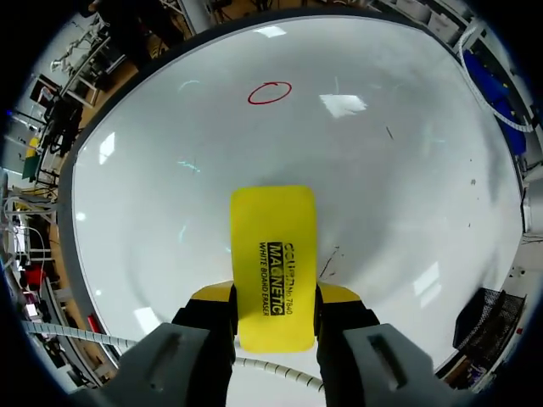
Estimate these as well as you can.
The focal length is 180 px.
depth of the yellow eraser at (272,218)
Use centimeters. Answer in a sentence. The yellow eraser at (272,218) has a depth from the camera of 9.5 cm.
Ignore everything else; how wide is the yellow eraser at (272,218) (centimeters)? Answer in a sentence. Width-wise, the yellow eraser at (272,218) comes in at 4.4 cm.
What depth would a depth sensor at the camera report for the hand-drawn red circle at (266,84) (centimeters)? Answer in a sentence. The picture puts the hand-drawn red circle at (266,84) at a depth of 14.1 cm.
